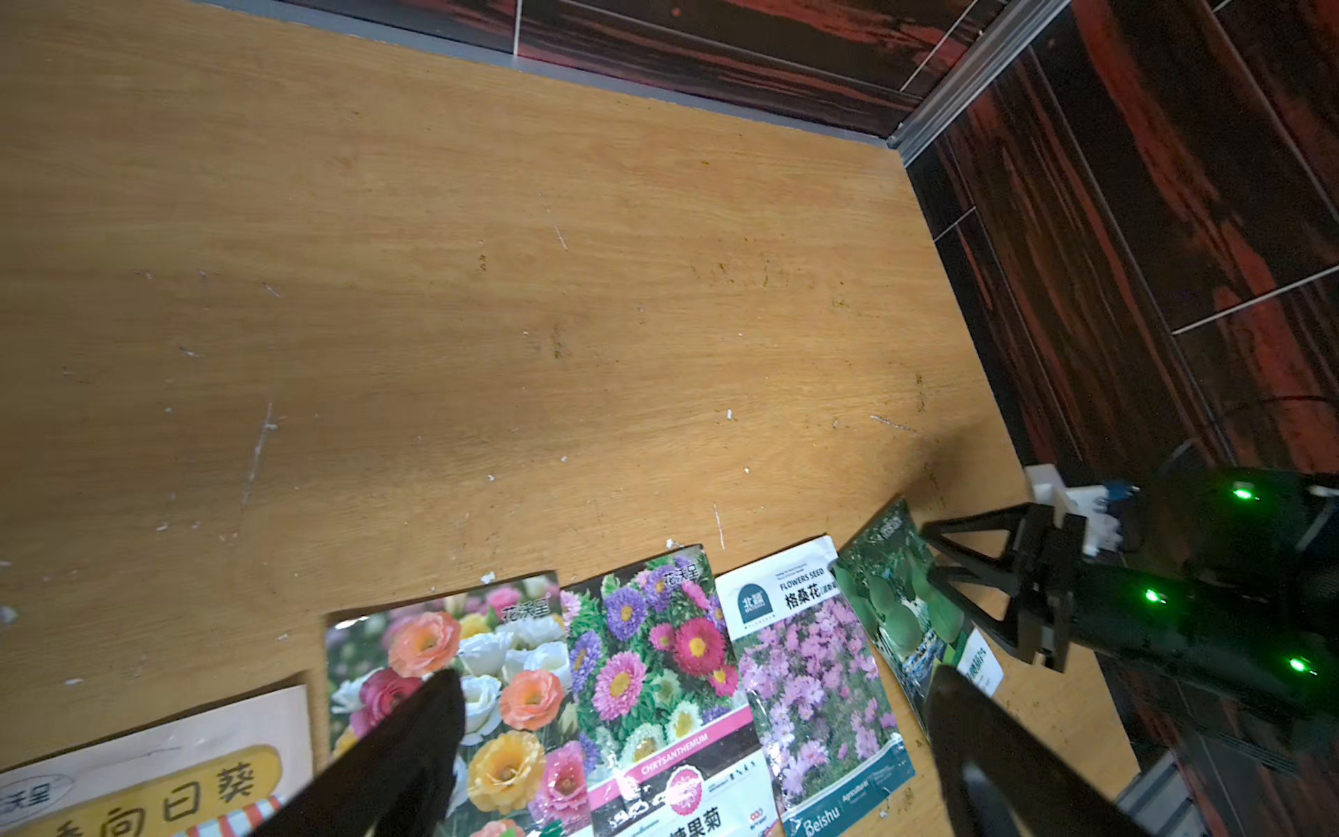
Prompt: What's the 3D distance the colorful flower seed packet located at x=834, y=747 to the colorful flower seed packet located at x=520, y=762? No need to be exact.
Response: roughly 22 cm

